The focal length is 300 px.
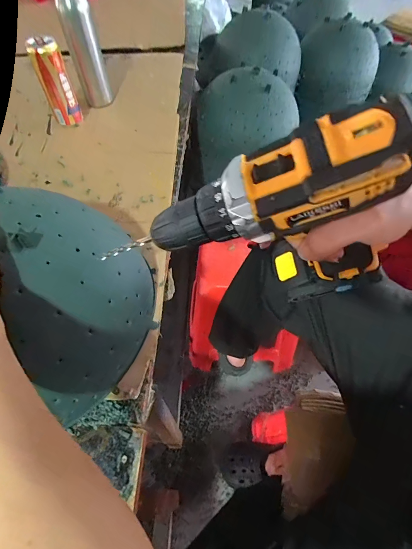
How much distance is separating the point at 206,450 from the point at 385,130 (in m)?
0.994

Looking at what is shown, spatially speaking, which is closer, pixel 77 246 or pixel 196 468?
pixel 77 246

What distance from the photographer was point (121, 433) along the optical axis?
302 millimetres

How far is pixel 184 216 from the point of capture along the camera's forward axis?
0.223 m

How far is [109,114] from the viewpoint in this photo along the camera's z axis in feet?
2.296

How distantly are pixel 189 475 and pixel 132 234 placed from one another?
79.1 cm

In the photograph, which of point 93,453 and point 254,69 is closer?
point 93,453

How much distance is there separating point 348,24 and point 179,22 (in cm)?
62.7

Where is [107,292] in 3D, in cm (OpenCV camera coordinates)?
(-9.7, 1.7, 29.8)

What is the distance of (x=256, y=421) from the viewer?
968 mm

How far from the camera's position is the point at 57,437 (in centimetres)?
17.3

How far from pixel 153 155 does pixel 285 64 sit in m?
0.759

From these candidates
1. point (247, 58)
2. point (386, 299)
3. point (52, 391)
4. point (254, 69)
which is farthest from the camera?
point (247, 58)

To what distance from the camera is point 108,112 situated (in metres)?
0.703

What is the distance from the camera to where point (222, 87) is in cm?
79.0

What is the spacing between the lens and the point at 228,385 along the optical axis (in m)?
1.044

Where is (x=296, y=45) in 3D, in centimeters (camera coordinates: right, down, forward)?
(31.3, -79.6, 104.3)

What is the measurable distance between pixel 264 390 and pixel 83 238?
0.906 m

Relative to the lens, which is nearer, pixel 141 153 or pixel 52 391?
pixel 52 391

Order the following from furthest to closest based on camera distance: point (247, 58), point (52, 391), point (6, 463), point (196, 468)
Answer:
point (247, 58) > point (196, 468) > point (52, 391) > point (6, 463)

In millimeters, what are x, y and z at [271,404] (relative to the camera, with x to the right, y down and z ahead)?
(219, 437, 1009)

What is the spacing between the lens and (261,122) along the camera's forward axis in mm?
775

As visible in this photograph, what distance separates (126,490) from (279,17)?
4.342 feet
